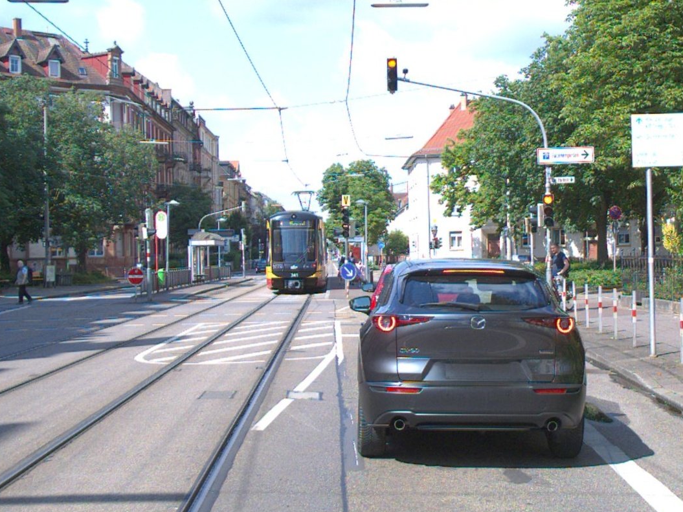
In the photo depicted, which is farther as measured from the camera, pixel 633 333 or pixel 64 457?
pixel 633 333

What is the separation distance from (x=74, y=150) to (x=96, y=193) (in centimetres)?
793

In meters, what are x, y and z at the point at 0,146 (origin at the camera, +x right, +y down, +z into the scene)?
(-17.11, -5.26, 54.36)

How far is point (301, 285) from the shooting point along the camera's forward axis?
4461 cm

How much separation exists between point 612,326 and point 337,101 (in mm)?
12507

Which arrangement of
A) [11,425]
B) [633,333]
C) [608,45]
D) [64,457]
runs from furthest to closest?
[608,45] → [633,333] → [11,425] → [64,457]

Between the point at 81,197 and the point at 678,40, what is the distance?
49.8m

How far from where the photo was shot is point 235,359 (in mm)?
16237

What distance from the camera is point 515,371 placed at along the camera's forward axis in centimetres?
766

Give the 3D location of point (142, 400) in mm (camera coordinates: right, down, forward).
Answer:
(-2180, 1527, 11744)

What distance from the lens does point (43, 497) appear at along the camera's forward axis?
22.9 feet

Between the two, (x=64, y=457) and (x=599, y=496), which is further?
(x=64, y=457)

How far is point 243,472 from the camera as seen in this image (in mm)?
7509

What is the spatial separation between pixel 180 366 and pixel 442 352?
8605 mm

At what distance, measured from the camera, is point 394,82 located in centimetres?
2721

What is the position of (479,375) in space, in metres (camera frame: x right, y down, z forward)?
(1.02, 0.84, 7.64)

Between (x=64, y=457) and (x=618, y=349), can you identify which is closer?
(x=64, y=457)

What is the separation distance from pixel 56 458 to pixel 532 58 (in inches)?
1585

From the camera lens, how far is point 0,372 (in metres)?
15.5

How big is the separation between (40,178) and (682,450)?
53239mm

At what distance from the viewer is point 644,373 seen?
1374cm

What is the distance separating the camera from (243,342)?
19.6 metres

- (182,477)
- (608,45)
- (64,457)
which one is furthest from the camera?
(608,45)
